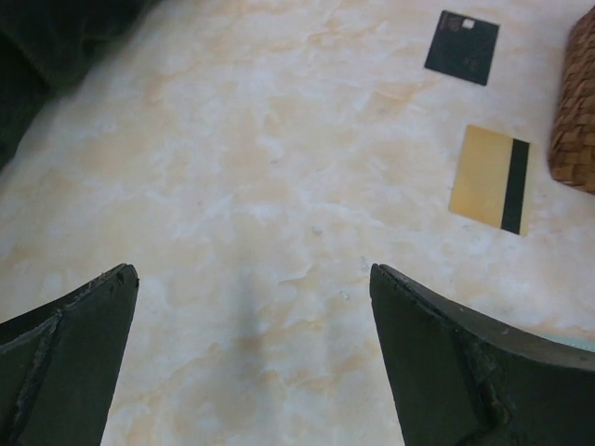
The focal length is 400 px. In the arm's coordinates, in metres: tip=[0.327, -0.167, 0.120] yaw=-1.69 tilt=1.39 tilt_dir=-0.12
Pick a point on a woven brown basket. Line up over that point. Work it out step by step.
Woven brown basket: at (594, 150)
Where the gripper would land: (251, 342)
Offset right in the image ≈ 0.233 m
Offset up in the image ≈ 0.120 m
Image right, in the arm's axes = (cos(yaw), sin(yaw)) = (cos(-1.69), sin(-1.69)) = (-0.119, -0.993)
Image up, in the arm's axes = (-sin(yaw), cos(yaw)) = (0.993, -0.119)
Move = offset right × image right + offset up × image up = 0.233 × (-0.119, -0.993) + 0.120 × (0.993, -0.119) = (0.091, -0.246) m
Target = tip + move = (0.327, -0.167) + (0.091, -0.246) = (0.418, -0.413) m
Length of the move = √(0.091² + (-0.246)²) = 0.262 m
Lined up already (within 0.02 m)? 0.262 ≥ 0.02, so no
